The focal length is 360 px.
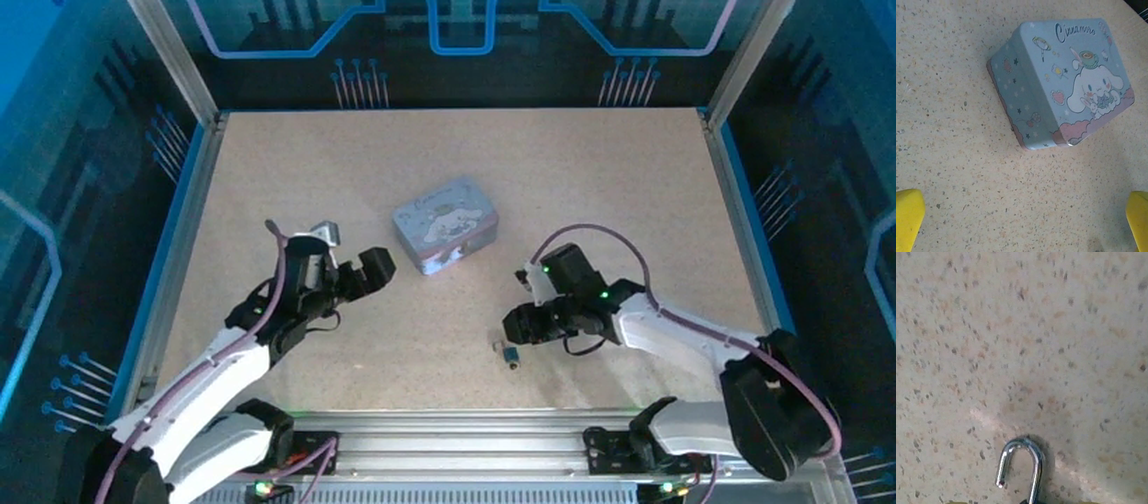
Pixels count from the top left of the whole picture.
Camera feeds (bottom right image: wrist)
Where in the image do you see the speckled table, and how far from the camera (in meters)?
[1134, 300], 0.122 meters

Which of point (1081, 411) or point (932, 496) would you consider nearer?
point (1081, 411)

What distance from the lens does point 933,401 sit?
166 mm

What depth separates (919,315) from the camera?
168mm

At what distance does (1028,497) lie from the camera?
13.8 centimetres

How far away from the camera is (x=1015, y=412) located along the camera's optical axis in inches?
5.73

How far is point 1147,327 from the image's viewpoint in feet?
0.394

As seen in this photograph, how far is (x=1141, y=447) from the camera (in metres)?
0.122

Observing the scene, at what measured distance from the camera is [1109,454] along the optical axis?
128 millimetres

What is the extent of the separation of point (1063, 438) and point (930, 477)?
0.237ft

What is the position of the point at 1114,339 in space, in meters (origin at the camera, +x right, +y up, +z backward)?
(0.032, 0.013, -0.125)

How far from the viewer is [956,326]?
15.8 centimetres

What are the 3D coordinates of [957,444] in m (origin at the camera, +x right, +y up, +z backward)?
(-0.029, -0.030, -0.161)

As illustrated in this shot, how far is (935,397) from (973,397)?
0.84 inches

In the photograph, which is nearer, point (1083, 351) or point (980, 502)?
point (1083, 351)

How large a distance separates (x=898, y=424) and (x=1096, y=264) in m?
0.119
